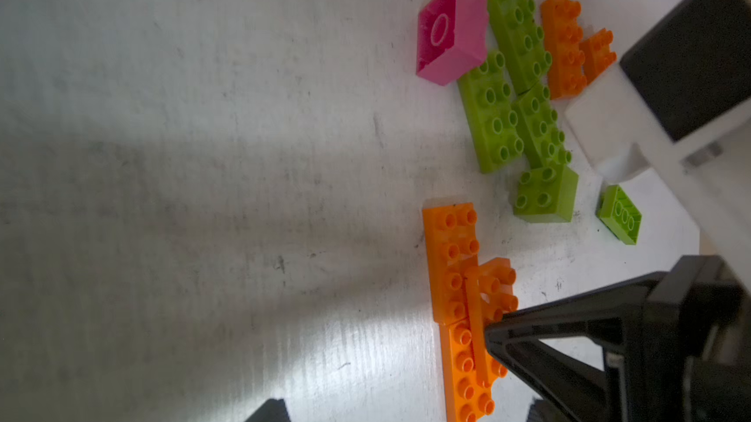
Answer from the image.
Q: So in this frame, is the gripper off to the left or the right of the orange lego assembly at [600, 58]? Return JSON.
A: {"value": "left"}
Q: Relative to the green cube at [545, 203], how far left/right, up/down and forward/back is the orange lego assembly at [600, 58], using the camera's directions? I need it in m. Use signs: + is right and up and forward. Return JSON.
A: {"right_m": 0.074, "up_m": 0.122, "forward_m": 0.060}
Q: Which sideways direction is away from the small pink plastic brick at [454, 16] for the gripper, left or right? Return JSON.
A: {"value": "left"}
Q: Is the small pink plastic brick at [454, 16] positioned nearer to the camera than the orange lego assembly, or farther away from it? Answer with closer or farther. Return JSON.
A: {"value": "closer"}
Q: Determine whether the green cube at [545, 203] is down or up from the small pink plastic brick at [454, 16] in the image. Return JSON.
A: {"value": "down"}
